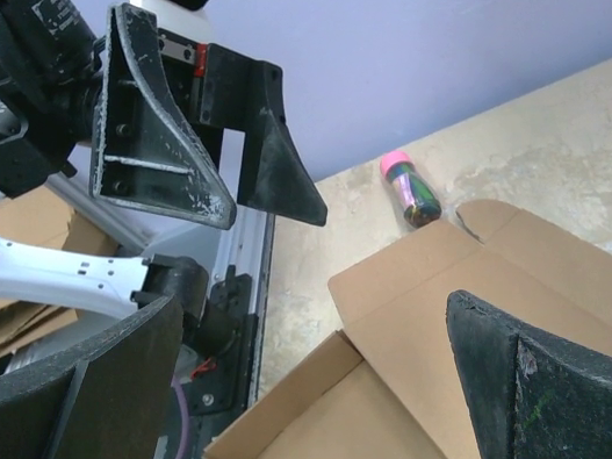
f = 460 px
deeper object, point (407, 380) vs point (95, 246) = point (95, 246)
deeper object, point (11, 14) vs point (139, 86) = point (11, 14)
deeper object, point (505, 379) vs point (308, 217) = point (308, 217)
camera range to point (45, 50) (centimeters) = 28.5
